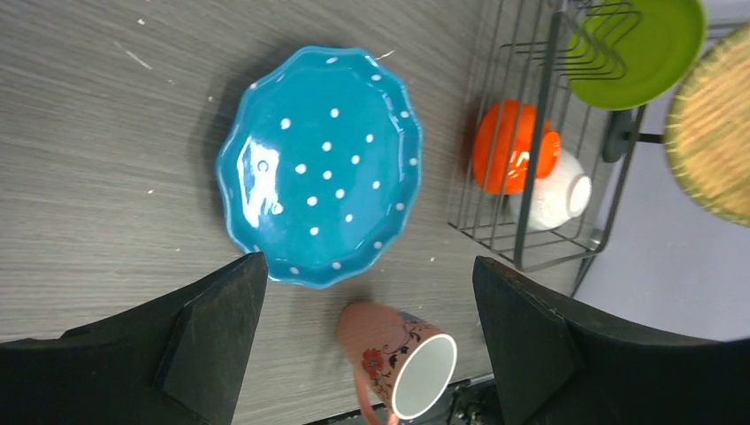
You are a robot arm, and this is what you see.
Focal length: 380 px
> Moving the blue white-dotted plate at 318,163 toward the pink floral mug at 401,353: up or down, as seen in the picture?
Down
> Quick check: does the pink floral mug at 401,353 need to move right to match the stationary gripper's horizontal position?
No
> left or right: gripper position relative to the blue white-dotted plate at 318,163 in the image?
Right
